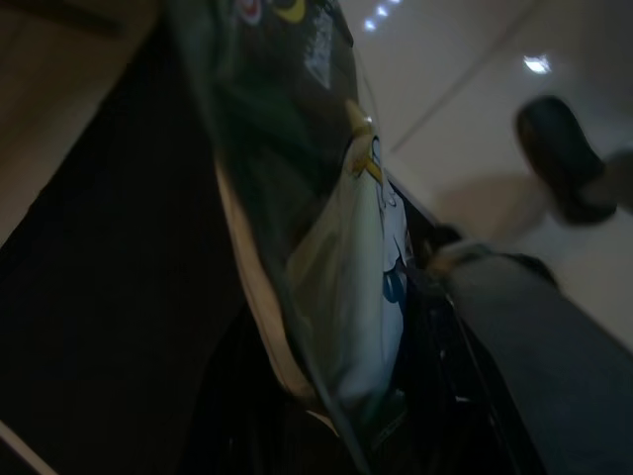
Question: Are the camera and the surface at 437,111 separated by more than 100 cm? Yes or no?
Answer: No

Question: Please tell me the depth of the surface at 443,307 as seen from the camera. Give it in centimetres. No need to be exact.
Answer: About 8 cm

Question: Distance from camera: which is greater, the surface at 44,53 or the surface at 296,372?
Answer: The surface at 44,53

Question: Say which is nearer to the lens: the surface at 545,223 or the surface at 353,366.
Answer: The surface at 353,366

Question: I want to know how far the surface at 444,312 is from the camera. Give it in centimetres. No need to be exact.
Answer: About 8 cm

